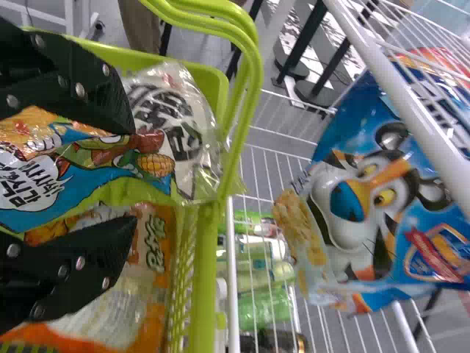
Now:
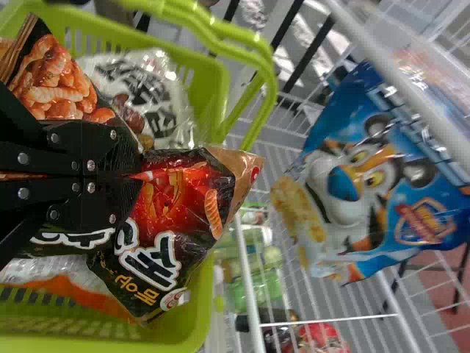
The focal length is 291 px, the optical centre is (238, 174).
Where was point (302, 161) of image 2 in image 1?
[306, 173]
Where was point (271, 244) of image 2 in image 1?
[283, 259]
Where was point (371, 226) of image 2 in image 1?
[376, 253]
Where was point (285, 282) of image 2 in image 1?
[296, 301]
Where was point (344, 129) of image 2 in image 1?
[354, 139]
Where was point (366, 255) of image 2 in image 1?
[370, 286]
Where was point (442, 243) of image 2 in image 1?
[463, 281]
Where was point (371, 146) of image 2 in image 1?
[382, 159]
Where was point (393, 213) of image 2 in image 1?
[404, 240]
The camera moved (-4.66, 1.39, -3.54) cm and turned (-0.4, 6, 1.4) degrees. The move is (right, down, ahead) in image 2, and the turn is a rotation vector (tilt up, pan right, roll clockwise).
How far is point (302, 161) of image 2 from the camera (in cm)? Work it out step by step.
Same point in image 1: (306, 173)
Lens distortion: small
Corrected for the turn = (306, 173) rotated by (0.4, -6, -1.4) degrees = (274, 170)
Parallax in x = 274 - 302 = -28 px
Pixels from centre = 274 - 238 = 36 px
Depth = (focal length * move right - pixels from centre * move ahead) / parallax = (291 * (-4.66) - 36 * (-3.54)) / (-28) = (-1356.06 - (-127.44)) / (-28) = -1228.62 / (-28) = 43.9 cm
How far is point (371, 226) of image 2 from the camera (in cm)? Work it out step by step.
Same point in image 1: (376, 253)
Lens distortion: small
Corrected for the turn = (376, 253) rotated by (0.4, -6, -1.4) degrees = (342, 245)
Parallax in x = 342 - 371 = -29 px
Pixels from centre = 342 - 238 = 104 px
Depth = (focal length * move right - pixels from centre * move ahead) / parallax = (291 * (-4.66) - 104 * (-3.54)) / (-29) = (-1356.06 - (-368.16)) / (-29) = -987.9 / (-29) = 34.1 cm
